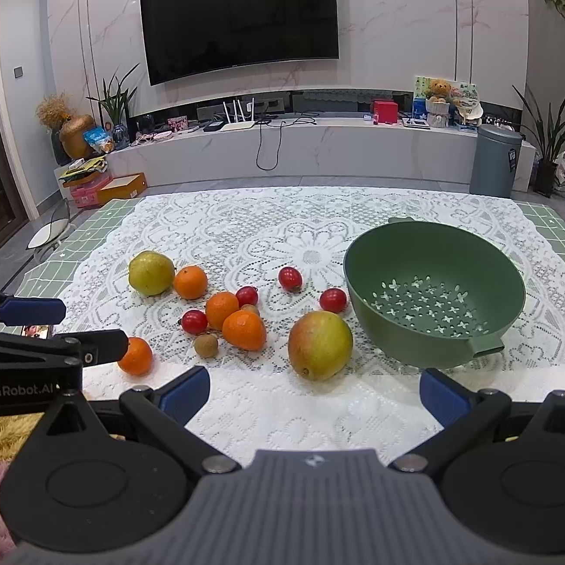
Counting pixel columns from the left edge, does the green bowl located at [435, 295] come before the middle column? no
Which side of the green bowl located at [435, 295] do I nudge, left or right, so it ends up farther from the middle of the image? left
